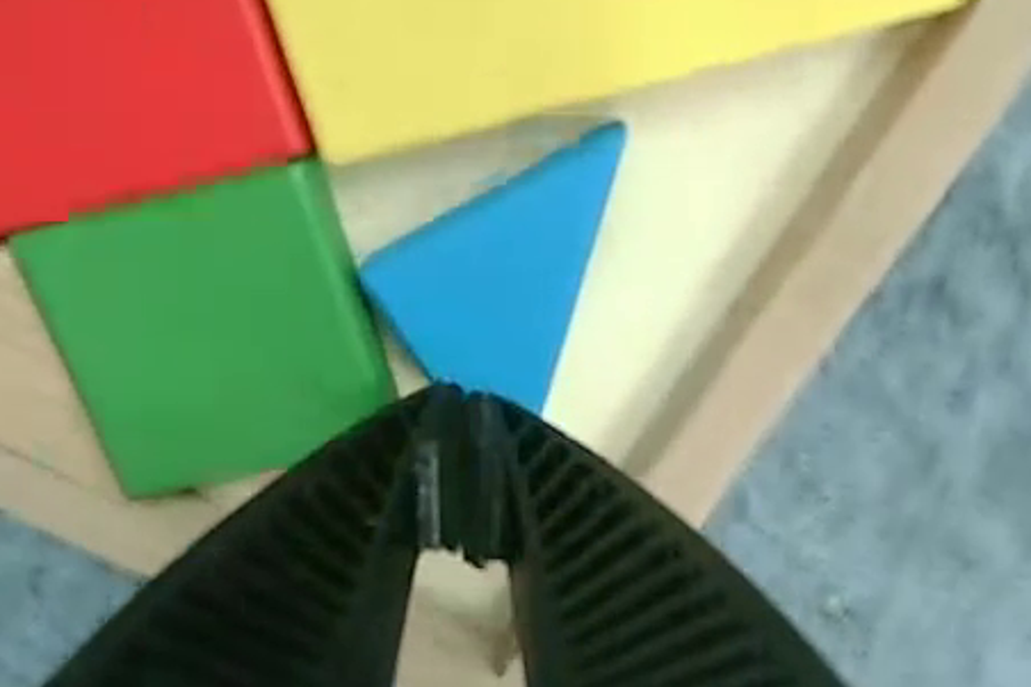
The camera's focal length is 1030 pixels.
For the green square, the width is 1.4in.
